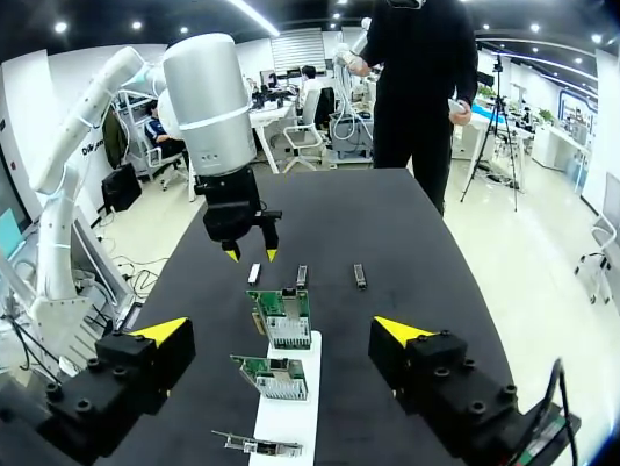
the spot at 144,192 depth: 2887 mm
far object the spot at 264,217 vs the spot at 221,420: The spot at 264,217
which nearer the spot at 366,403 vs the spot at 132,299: The spot at 366,403
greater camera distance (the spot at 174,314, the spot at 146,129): The spot at 146,129
